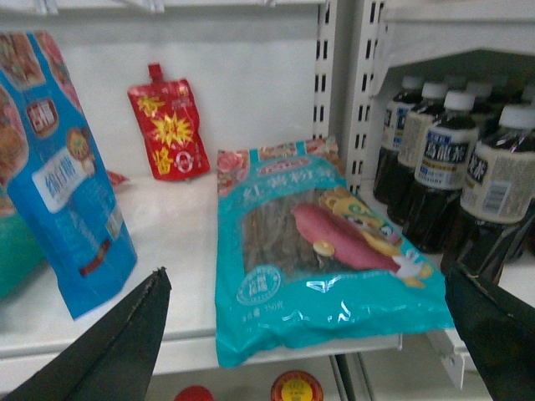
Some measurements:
Query: Is the fingertip distance to the teal noodle bag at (314, 269) shorter than 10 inches? Format: JSON
Result: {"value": true}
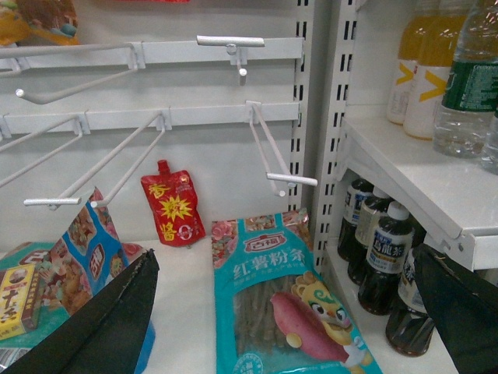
Query: Is the fingertip distance to the green label shorter than 6.8 inches? Format: JSON
Result: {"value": false}
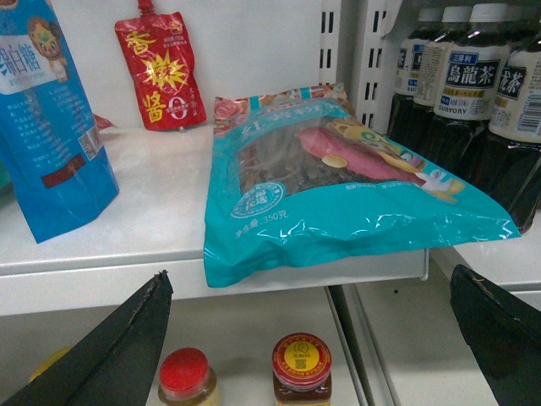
Query: Is the fingertip distance to the white shelf board at (149, 232) shorter than 20 inches? Format: JSON
Result: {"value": true}
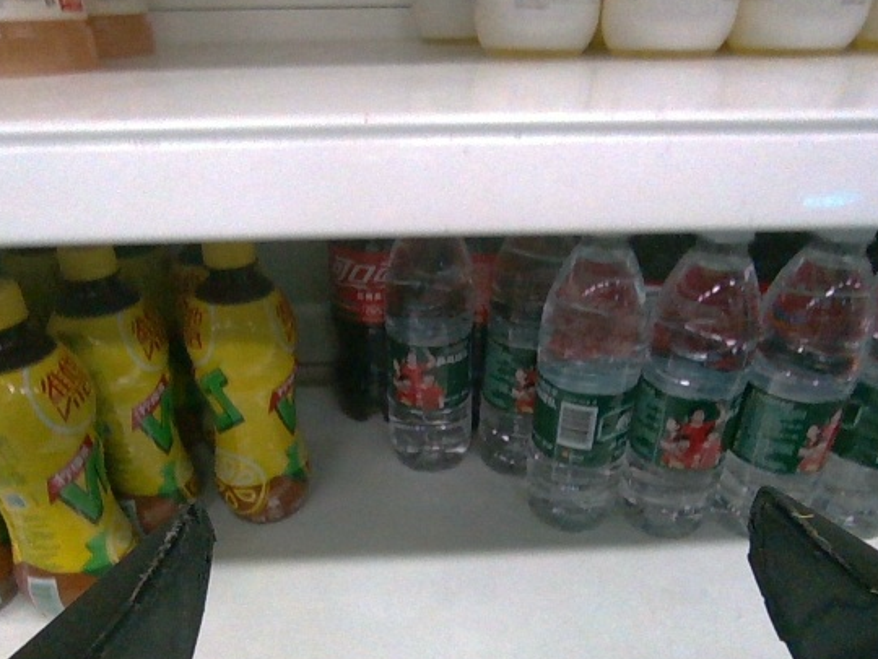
Query: Is the fingertip distance to the white shelf board at (408, 619) shorter than 30 inches? Format: JSON
Result: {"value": true}
